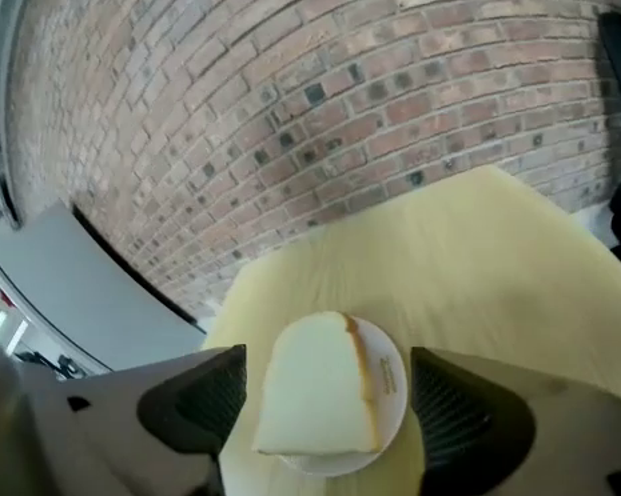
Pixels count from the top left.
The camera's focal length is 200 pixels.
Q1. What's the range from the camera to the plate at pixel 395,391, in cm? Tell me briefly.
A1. Roughly 13.8 cm.

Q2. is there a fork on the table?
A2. no, there's no fork in view on the table.

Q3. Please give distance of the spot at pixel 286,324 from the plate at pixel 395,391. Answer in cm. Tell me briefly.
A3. Around 18.3 cm, point to point.

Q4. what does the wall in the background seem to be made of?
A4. it looks like it's made of bricks.

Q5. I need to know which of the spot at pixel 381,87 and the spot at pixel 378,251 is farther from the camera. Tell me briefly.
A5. the spot at pixel 381,87

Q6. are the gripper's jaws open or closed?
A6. the gripper's jaws are open.

